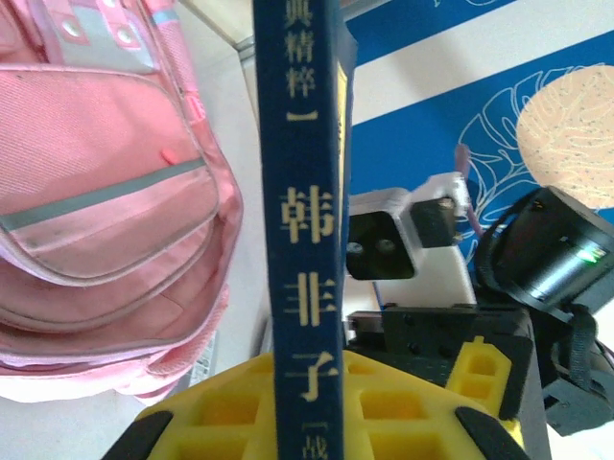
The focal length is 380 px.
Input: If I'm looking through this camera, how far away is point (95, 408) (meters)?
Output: Around 0.282 meters.
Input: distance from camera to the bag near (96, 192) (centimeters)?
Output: I'd say 25.3 centimeters.
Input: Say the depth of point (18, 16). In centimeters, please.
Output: 25.5 centimeters from the camera.
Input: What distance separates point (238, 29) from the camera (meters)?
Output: Close to 0.751 meters.
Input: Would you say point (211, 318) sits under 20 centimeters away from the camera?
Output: no
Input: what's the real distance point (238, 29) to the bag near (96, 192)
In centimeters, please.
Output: Straight line: 62.5 centimeters.
